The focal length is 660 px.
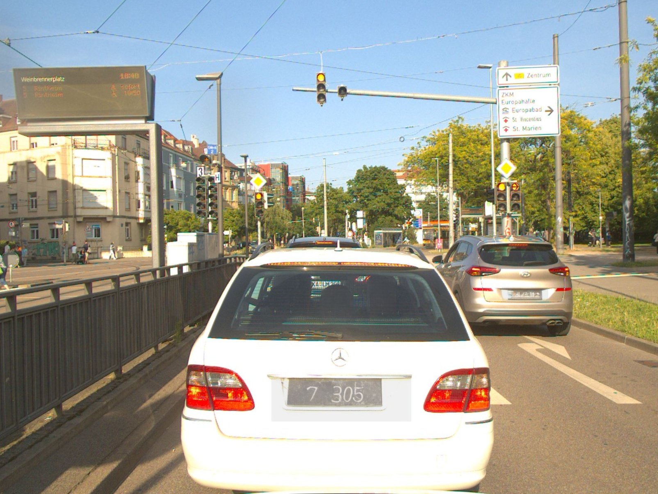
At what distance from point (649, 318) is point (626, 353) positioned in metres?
2.50

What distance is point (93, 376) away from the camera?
18.7 feet

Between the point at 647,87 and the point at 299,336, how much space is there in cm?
2526

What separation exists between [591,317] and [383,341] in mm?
10256

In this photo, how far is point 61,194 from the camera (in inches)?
2916

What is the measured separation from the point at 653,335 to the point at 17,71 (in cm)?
955

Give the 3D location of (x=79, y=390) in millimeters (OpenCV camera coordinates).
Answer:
(-1969, 1076, 5275)

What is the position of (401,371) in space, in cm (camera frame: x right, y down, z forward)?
(36, 59, 330)

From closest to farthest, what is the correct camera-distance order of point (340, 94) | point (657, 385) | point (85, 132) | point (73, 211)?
1. point (657, 385)
2. point (85, 132)
3. point (340, 94)
4. point (73, 211)

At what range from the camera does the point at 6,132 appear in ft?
256

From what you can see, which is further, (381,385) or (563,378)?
(563,378)

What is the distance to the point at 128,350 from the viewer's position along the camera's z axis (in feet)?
21.8

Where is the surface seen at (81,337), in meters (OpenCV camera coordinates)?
(-2.01, 0.70, 5.45)

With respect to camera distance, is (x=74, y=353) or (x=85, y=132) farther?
(x=85, y=132)

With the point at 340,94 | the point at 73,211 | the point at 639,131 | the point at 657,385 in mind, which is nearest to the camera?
the point at 657,385

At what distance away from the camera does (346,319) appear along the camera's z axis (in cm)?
353

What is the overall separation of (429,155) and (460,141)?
3.72m

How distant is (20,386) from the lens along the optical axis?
433cm

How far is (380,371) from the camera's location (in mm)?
3279

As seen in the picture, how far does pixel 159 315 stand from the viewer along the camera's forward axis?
782 centimetres

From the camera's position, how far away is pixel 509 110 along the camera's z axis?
1890cm

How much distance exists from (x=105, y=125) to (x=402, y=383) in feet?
20.9

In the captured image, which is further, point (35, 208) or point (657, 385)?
point (35, 208)
